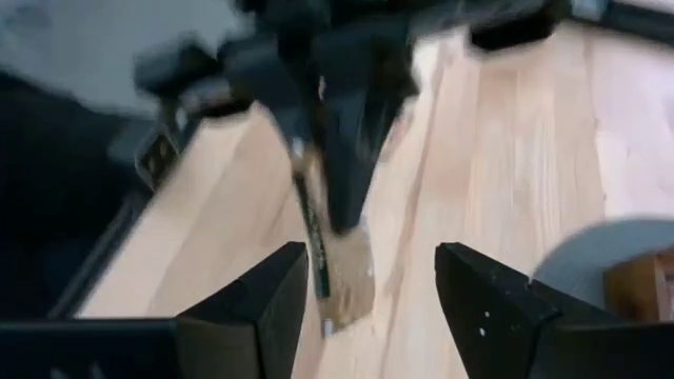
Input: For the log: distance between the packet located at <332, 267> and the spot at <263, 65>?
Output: ~8.0 centimetres
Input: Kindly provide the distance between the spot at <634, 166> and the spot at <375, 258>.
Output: ~30.8 centimetres
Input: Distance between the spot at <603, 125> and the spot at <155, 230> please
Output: ~48.3 centimetres
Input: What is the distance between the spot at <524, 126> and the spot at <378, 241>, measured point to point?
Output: ~22.4 centimetres
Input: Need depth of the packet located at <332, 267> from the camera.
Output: ~12.5 centimetres
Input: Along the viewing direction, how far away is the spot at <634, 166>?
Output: ~36.7 centimetres
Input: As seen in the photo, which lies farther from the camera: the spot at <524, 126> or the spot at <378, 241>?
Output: The spot at <524, 126>
